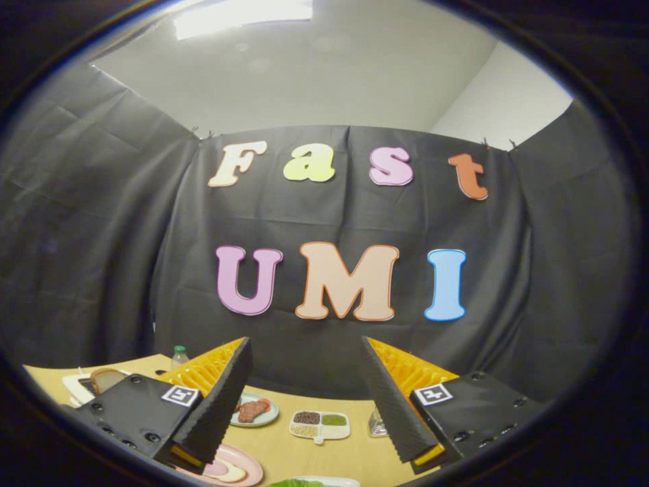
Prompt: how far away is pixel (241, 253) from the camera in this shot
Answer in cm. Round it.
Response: Looks like 81 centimeters.

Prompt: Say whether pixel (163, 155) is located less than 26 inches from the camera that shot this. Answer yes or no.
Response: No

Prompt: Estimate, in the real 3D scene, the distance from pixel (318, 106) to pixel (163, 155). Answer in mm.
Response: About 1311 millimeters.

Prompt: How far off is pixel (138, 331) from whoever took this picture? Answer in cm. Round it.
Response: Its depth is about 63 centimeters.

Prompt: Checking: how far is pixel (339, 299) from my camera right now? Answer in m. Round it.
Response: The camera is 0.72 meters from pixel (339, 299).

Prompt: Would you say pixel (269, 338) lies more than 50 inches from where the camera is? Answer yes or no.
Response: No

